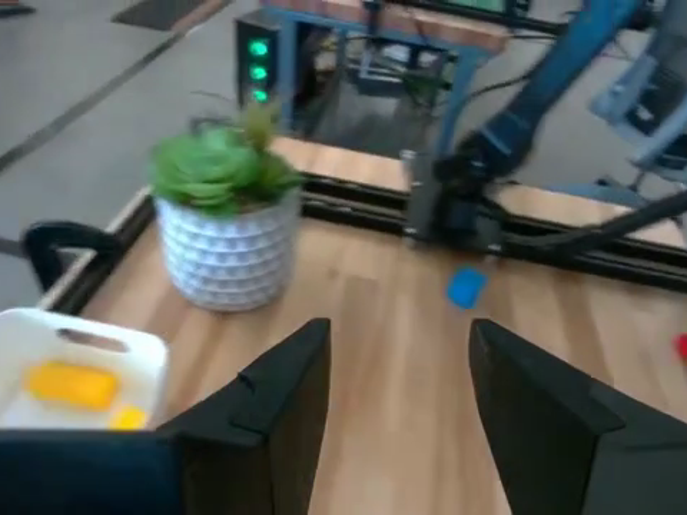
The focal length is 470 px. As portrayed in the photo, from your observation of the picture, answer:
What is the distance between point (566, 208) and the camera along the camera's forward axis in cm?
70.4

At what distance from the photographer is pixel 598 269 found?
23.16 inches

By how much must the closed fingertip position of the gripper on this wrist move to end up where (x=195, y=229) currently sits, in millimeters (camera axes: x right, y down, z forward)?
(-145, -44, 304)

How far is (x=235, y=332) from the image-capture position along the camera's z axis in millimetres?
471

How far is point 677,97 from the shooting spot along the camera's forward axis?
1.688 meters

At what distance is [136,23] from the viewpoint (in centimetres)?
348.9

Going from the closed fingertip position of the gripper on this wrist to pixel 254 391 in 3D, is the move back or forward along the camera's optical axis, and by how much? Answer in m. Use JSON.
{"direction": "back", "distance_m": 0.038}

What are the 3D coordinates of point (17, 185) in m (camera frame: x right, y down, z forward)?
(-1.361, -0.302, 1.992)

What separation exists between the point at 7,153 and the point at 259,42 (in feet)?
4.138

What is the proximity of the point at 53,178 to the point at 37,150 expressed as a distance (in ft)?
0.850

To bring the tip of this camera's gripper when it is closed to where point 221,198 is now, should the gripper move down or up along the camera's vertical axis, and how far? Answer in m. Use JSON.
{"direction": "up", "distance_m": 0.071}

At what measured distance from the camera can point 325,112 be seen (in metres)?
2.423

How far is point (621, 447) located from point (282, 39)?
1672 mm

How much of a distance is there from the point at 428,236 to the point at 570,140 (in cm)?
242.6

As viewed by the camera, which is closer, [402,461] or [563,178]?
[402,461]

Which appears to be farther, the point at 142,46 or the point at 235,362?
the point at 142,46

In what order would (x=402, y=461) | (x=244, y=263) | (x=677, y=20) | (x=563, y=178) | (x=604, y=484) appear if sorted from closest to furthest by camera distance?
(x=604, y=484)
(x=402, y=461)
(x=244, y=263)
(x=677, y=20)
(x=563, y=178)

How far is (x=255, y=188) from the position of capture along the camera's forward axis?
1.400 ft

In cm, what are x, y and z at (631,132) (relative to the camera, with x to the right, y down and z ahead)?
(115.6, -50.2, 179.6)

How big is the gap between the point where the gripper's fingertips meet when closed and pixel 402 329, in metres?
0.394

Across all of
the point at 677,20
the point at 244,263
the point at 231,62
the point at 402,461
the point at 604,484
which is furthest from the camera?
the point at 231,62

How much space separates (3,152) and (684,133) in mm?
2833

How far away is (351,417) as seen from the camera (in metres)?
0.415

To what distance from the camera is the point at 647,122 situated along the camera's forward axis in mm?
1776

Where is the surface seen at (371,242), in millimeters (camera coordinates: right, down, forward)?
(36, -19, 596)

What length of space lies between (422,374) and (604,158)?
99.32 inches

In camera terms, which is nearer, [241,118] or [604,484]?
[604,484]
